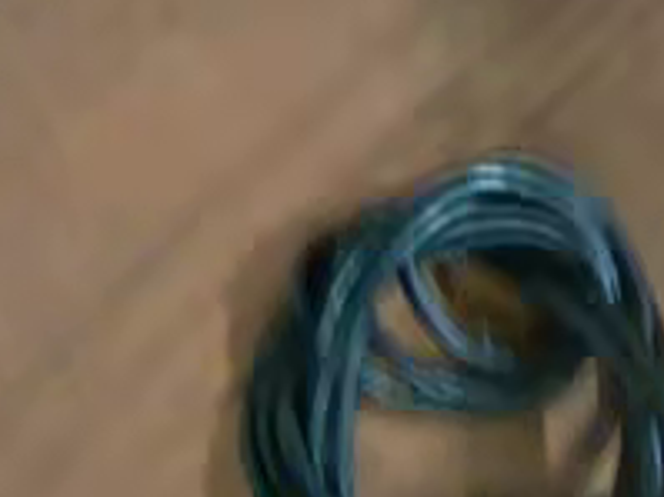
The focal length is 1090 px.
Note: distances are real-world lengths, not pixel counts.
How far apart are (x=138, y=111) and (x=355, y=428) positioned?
10.3 centimetres

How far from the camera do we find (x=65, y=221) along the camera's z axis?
0.944 feet

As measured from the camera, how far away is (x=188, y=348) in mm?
275

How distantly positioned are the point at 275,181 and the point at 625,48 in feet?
0.338

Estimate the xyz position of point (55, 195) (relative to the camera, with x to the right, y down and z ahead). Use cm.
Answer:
(-6.8, -1.2, 29.0)

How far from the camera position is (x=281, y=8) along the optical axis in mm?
307

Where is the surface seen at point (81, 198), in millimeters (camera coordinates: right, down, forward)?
(-61, -12, 290)

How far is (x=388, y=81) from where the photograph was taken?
29.8cm

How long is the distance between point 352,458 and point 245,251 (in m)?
0.063

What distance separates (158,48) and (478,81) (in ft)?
0.277

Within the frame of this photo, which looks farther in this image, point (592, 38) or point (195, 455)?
point (592, 38)

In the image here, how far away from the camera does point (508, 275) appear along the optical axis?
0.878 ft

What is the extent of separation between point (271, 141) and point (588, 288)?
9.3 cm

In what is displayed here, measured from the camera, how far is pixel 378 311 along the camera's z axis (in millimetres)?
275

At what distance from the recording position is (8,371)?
0.275m

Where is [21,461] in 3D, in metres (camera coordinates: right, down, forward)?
(-0.072, 0.051, 0.267)

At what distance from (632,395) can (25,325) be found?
0.147m

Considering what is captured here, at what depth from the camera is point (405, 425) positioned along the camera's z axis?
0.266 metres

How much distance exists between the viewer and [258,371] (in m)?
0.264
